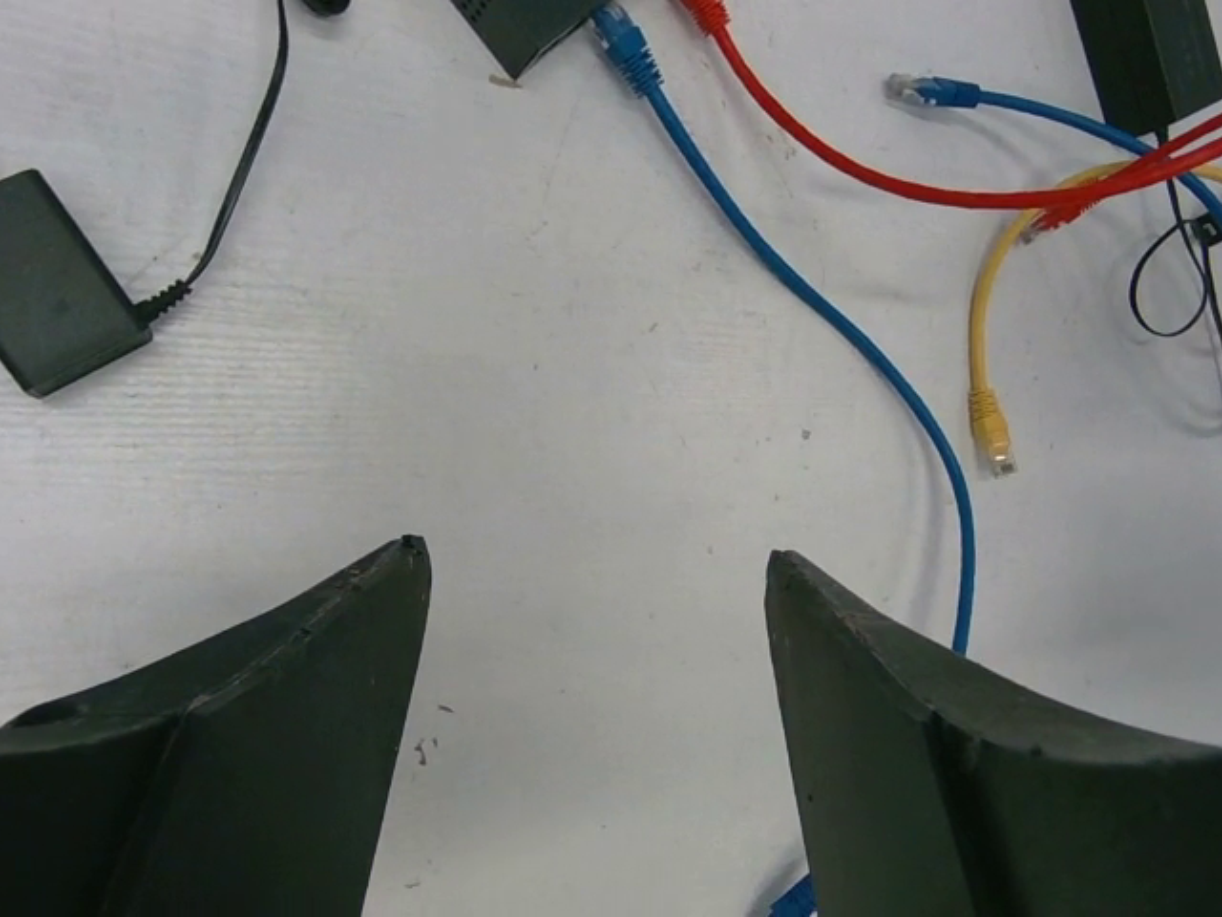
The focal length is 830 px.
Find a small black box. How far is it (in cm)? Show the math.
Position in the image: (1146, 37)
Endpoints: (1092, 72), (1213, 40)
Span in pixels = √((1213 − 1092)² + (72 − 40)²) = 125 px
True span ≈ 6.5 cm
Distance from the camera = focal length × true span / span in pixels = 830 × 6.5 / 125 = 43.2 cm
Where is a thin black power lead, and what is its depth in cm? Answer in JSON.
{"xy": [172, 295], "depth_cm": 24.1}
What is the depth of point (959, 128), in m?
0.409
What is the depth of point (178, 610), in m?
0.249
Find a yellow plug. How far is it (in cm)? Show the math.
Position in the image: (988, 428)
Endpoints: (980, 390), (1001, 475)
Span in pixels = √((1001 − 980)² + (475 − 390)²) = 88 px
True span ≈ 4.4 cm
Distance from the camera = focal length × true span / span in pixels = 830 × 4.4 / 88 = 41.5 cm
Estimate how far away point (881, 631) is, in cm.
10.1
